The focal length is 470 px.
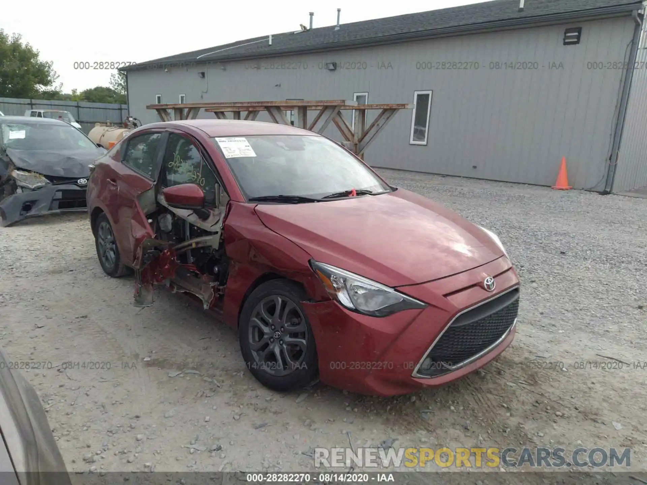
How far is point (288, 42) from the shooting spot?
20219mm

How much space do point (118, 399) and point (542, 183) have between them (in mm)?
11913

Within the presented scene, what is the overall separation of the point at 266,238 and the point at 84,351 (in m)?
1.76

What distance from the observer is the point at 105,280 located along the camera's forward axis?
16.0 ft

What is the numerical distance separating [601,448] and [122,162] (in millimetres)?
4493

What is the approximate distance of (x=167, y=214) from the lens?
3955mm

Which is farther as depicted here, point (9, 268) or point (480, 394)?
point (9, 268)

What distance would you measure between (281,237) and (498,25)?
38.9ft

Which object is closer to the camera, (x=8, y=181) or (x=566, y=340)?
(x=566, y=340)

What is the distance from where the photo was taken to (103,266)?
198 inches

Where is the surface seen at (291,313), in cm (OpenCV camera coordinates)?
(-19, 42, 280)

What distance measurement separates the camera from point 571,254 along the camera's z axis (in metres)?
6.11

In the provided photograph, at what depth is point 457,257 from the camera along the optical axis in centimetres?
286

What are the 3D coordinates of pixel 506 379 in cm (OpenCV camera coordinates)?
(124, 93, 317)

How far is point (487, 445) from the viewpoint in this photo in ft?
8.43

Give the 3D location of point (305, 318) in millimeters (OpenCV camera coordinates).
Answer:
(-103, 433, 2672)

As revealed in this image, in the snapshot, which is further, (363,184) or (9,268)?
(9,268)

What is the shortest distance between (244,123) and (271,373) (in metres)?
2.31

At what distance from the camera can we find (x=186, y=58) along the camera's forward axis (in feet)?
80.5

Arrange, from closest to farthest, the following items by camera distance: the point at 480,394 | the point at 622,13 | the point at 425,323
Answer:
the point at 425,323 < the point at 480,394 < the point at 622,13

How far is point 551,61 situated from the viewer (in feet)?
38.0

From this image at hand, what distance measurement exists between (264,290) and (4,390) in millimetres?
1625

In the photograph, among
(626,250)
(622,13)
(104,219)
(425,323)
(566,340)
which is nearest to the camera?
(425,323)
